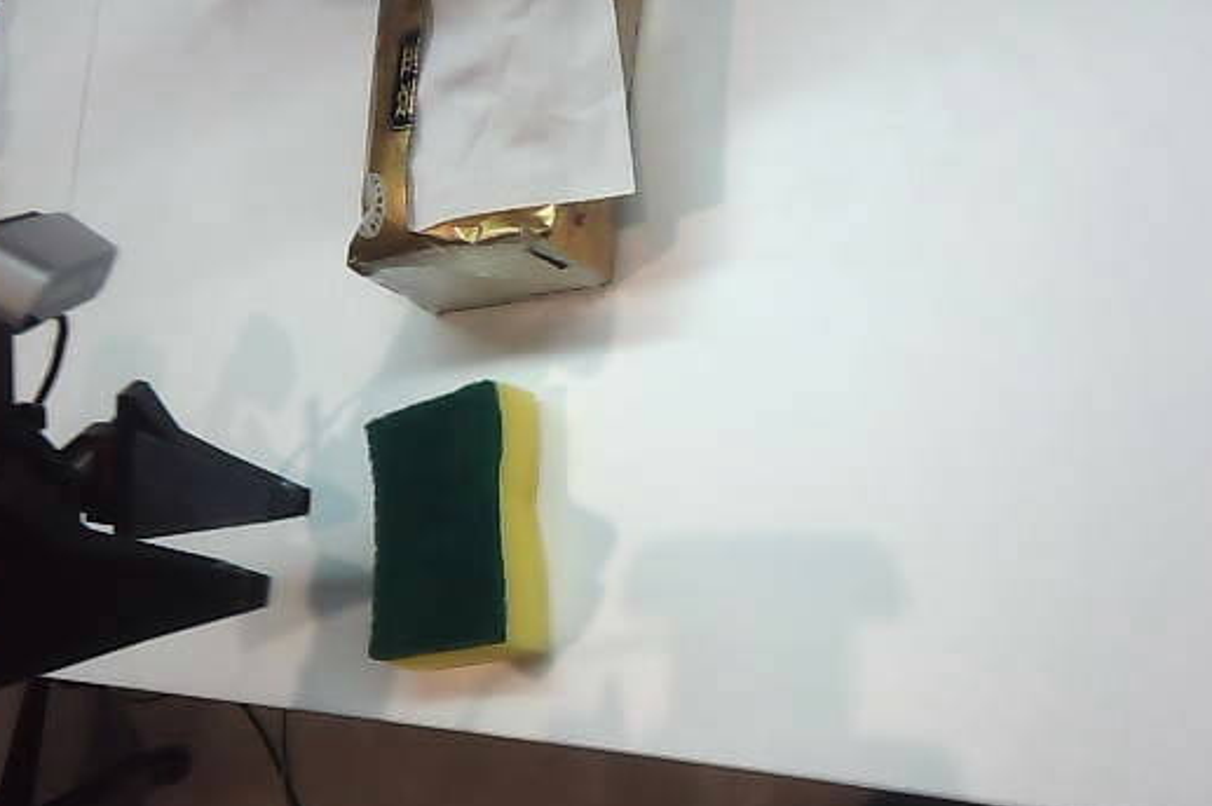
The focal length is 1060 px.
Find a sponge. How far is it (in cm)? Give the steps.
Pixel: (455, 458)
Opposite edges: (454, 395), (460, 664)
Size in the image = √((460 - 454)² + (664 - 395)²) = 269 px
Real size ≈ 10.5 cm
Distance = focal length × real size / size in the image = 1060 × 10.5 / 269 = 41.4 cm
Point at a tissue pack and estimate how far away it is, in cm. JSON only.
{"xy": [528, 251], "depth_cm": 38.7}
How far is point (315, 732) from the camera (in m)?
1.634
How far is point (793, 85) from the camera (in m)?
0.377
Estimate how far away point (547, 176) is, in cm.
37.6
